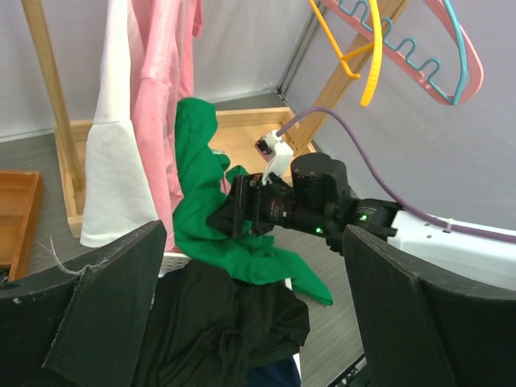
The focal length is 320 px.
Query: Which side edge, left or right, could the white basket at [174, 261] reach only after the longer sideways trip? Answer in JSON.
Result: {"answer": "right"}
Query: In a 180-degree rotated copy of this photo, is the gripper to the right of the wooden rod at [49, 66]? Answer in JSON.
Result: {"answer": "no"}
